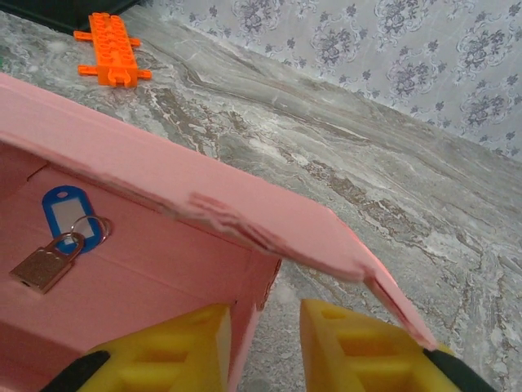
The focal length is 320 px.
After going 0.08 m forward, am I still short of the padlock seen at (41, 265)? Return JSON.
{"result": false}
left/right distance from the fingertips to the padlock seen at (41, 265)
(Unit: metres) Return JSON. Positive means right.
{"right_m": -0.109}
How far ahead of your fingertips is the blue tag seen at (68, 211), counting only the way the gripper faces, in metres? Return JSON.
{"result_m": 0.093}
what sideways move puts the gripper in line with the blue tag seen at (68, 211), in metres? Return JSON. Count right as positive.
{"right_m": -0.113}
